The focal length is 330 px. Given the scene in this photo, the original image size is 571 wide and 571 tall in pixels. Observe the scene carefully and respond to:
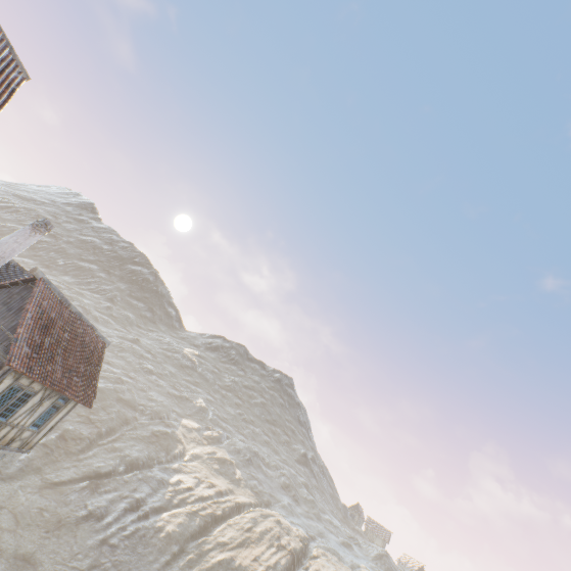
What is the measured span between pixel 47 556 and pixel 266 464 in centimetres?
4790

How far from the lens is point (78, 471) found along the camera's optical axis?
113 feet

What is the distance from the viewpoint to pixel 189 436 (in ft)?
186

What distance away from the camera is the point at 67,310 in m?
16.2

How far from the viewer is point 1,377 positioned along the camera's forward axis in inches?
496

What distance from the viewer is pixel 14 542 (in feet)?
82.5

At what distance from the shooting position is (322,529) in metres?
58.6

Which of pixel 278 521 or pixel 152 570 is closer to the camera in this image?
pixel 152 570

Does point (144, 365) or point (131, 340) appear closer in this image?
point (144, 365)

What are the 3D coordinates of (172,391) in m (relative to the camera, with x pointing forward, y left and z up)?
(69.55, 23.67, -22.04)

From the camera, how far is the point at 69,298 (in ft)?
252

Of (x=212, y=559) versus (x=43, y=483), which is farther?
(x=212, y=559)

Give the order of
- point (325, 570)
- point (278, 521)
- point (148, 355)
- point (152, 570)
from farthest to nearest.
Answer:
point (148, 355) > point (278, 521) > point (325, 570) > point (152, 570)

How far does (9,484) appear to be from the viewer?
28.8 meters

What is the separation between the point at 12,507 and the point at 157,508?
1352cm

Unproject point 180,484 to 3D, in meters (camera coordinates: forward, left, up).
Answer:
(42.29, 13.23, -24.97)

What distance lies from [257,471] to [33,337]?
57.6 metres

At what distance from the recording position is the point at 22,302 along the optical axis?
540 inches

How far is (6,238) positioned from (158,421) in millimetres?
46030

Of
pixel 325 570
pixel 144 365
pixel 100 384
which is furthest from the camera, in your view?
pixel 144 365

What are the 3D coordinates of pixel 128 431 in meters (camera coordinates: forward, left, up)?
(46.01, 21.57, -19.94)

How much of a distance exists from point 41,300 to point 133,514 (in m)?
30.1

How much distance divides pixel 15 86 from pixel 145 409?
5330 centimetres
